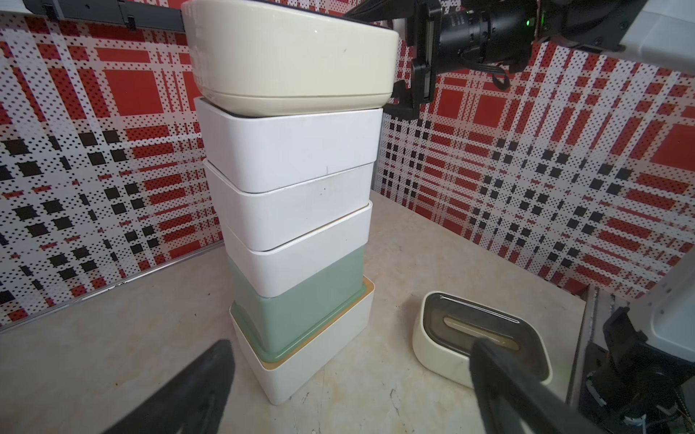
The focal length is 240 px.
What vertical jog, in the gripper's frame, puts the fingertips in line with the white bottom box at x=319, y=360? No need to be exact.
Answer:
down 28 cm
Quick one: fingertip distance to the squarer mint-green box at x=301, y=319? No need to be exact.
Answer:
25 cm
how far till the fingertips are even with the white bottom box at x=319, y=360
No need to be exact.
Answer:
18 cm
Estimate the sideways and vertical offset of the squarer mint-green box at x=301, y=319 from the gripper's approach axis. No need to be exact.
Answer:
left 7 cm and down 17 cm
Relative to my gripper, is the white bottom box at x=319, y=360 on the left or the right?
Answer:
left
